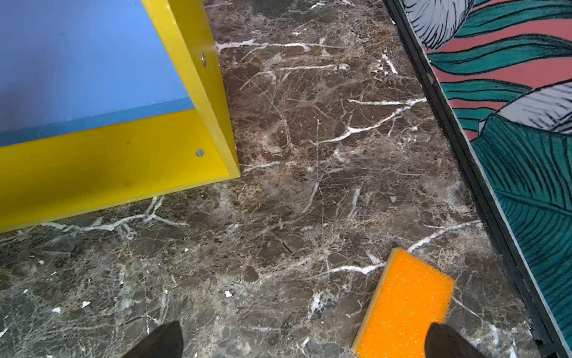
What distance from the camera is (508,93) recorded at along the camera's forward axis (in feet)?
1.036

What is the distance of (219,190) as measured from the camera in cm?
31.9

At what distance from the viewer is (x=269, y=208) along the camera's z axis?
1.014ft

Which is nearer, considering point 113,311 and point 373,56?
point 113,311

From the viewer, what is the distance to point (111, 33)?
8.29 inches

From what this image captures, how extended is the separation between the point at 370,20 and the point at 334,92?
152 millimetres

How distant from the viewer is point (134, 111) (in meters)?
0.188

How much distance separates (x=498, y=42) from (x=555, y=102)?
10.5 centimetres

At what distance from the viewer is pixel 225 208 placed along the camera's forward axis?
12.21 inches

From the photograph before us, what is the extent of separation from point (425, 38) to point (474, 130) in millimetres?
188

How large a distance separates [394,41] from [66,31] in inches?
15.92

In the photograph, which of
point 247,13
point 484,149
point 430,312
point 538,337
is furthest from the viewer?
point 247,13

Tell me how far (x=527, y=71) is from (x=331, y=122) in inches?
9.39

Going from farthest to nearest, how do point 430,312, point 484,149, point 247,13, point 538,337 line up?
point 247,13
point 484,149
point 538,337
point 430,312

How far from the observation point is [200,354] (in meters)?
0.255

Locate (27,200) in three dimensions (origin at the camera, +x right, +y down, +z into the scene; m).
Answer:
(-0.294, 0.024, 0.306)

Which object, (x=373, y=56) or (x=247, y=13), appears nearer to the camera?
(x=373, y=56)

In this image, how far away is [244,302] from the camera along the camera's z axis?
272 millimetres

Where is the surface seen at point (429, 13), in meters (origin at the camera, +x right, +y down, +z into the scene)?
(0.250, -0.267, 0.436)

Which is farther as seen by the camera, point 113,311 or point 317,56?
point 317,56

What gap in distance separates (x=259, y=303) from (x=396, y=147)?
25.5 cm

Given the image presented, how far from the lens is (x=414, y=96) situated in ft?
1.199

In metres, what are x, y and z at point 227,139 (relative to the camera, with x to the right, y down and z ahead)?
(-0.057, -0.036, 0.260)
